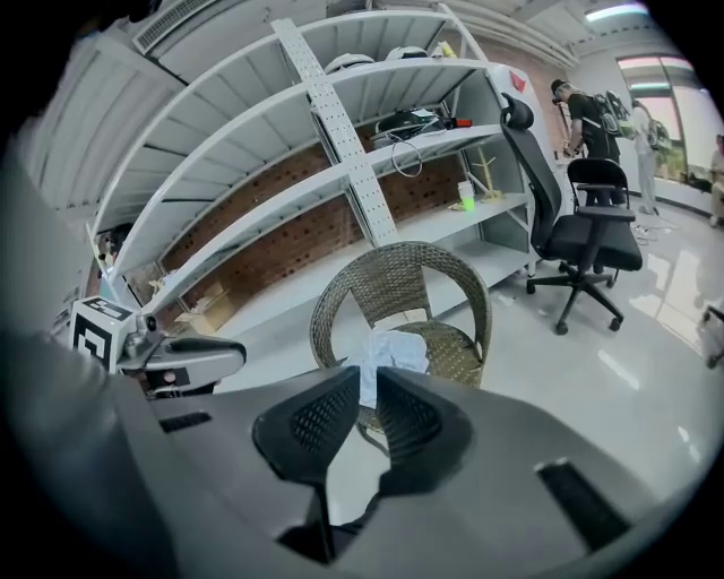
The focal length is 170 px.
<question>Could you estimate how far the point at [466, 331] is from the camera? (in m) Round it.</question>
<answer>0.93</answer>
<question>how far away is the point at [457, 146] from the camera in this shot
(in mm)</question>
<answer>1008</answer>
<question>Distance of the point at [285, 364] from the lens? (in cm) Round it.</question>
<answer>107</answer>
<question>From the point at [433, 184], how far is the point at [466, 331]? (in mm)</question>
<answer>1200</answer>
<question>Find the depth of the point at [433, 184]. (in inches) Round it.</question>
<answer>50</answer>
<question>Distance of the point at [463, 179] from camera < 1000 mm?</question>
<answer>no</answer>
